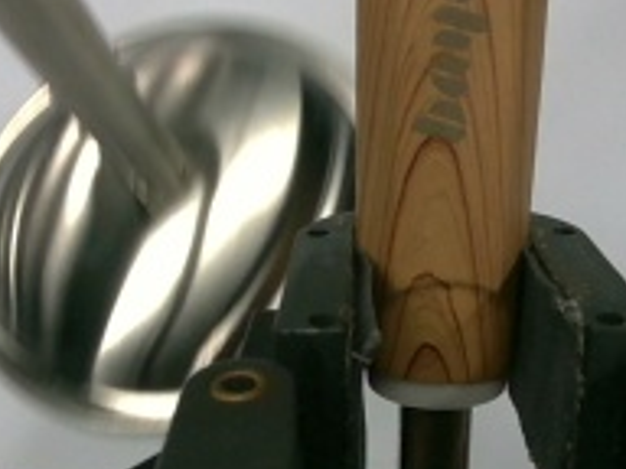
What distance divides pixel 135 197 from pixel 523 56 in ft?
0.55

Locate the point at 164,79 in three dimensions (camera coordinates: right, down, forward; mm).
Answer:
(-53, -56, 260)

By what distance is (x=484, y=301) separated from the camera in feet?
0.28

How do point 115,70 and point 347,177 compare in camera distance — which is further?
point 347,177

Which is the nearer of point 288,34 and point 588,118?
point 588,118

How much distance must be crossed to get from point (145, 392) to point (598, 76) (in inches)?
6.99

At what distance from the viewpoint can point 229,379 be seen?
0.243 ft

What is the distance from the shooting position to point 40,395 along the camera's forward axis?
218 mm

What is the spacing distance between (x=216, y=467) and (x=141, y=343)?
0.16 metres

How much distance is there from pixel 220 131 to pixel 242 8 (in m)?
0.06

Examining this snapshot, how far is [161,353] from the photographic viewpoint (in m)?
0.21

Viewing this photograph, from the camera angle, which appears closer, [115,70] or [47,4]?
[47,4]

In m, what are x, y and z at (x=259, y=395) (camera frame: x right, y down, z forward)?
(-0.005, 0.016, 0.071)

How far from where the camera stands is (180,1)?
0.28 metres

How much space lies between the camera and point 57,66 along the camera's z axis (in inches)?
6.37

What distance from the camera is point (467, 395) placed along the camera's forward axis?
8.6 cm

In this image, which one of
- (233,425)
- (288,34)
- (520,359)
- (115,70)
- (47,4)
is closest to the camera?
(233,425)

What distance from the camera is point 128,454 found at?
207 mm

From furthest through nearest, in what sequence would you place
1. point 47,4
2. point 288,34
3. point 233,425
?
point 288,34 > point 47,4 > point 233,425

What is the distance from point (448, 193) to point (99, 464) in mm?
163

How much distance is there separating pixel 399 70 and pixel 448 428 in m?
0.04

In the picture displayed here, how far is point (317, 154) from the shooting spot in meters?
0.23

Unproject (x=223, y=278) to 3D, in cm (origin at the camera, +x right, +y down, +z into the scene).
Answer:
(-2.7, 1.3, 21.8)
